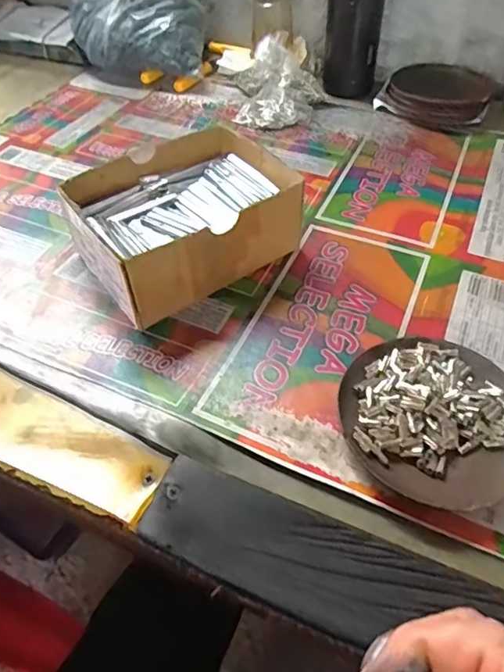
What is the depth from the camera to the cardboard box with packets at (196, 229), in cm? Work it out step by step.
Opposite edges: (91, 273), (295, 172)
Actual size across the line of sight ≈ 18.7 cm
Size in the image = √((295 - 91)² + (273 - 172)²) = 228 px
Focal length ≈ 530 px
Distance = focal length × actual size / size in the image = 530 × 18.7 / 228 = 43.5 cm
